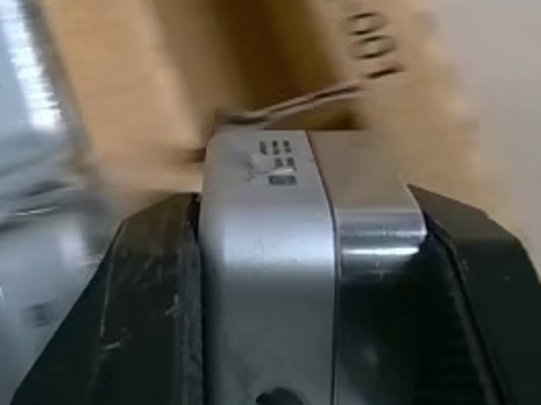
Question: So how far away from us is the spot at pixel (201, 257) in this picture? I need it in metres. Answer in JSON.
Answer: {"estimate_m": 0.080}

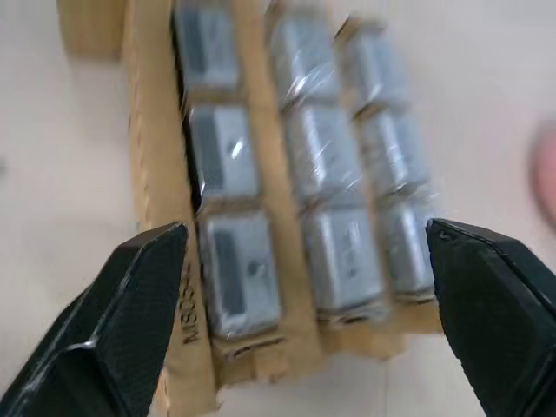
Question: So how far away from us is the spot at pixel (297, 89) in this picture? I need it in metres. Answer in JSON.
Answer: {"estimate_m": 0.152}

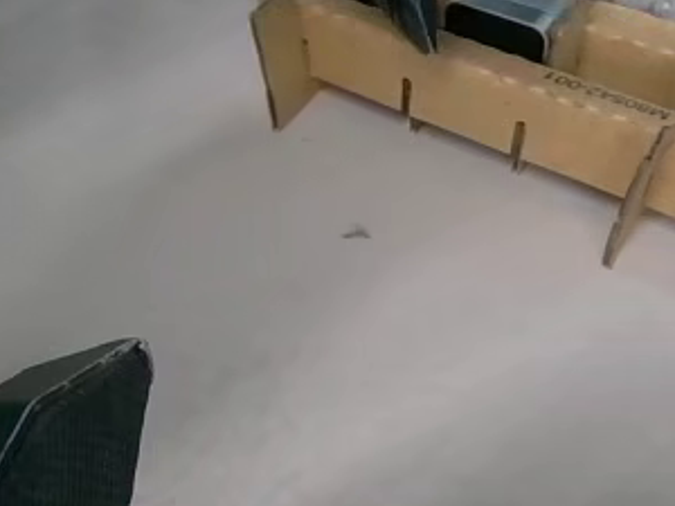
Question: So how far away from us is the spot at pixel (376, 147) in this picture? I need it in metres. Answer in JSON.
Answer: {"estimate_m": 0.333}

